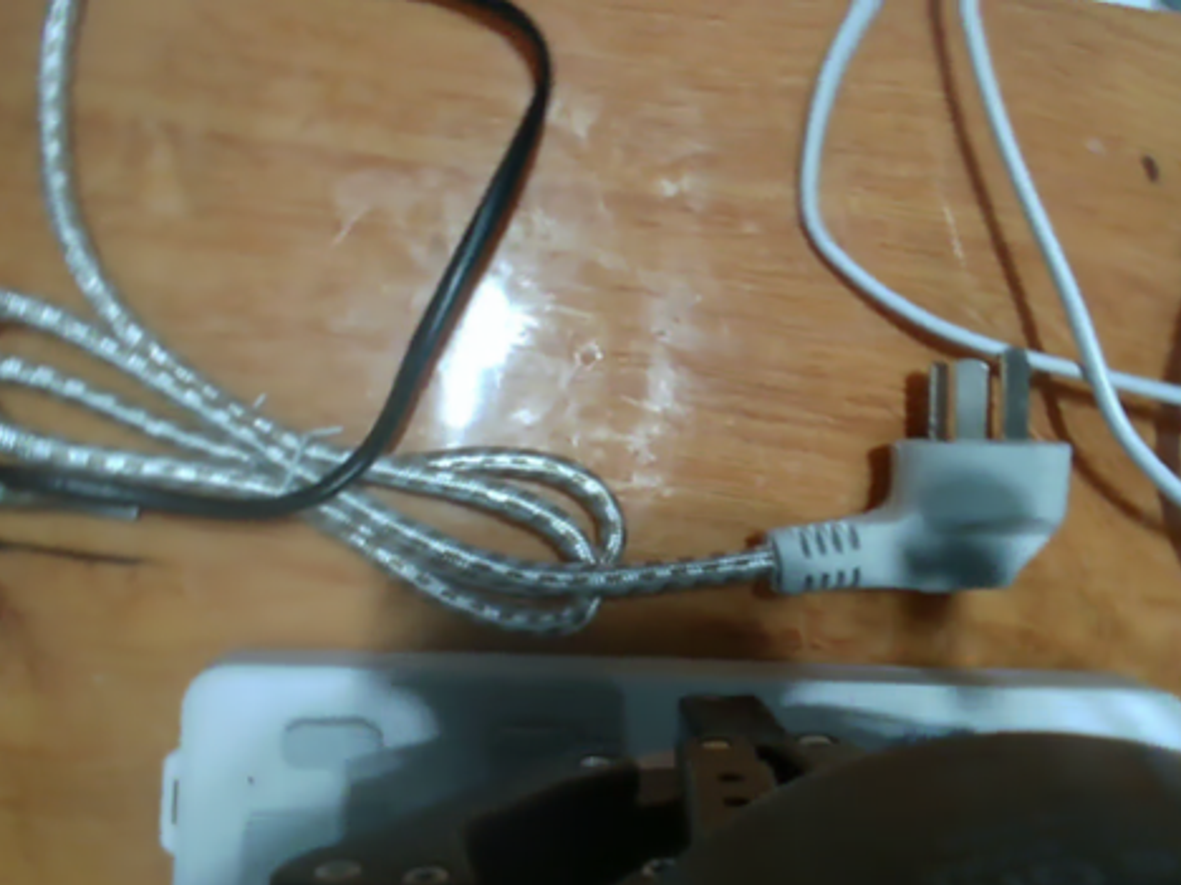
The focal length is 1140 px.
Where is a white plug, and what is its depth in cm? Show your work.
Location: (962, 525)
Edges: (894, 465), (1011, 580)
Apparent span = sqrt((1011 - 894)**2 + (580 - 465)**2) = 164 px
Actual span ~ 3.5 cm
Distance = focal length * actual span / apparent span = 1140 * 3.5 / 164 = 24.3 cm
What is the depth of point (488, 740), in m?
0.24
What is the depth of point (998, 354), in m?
0.26
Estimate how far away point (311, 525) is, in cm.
25.9
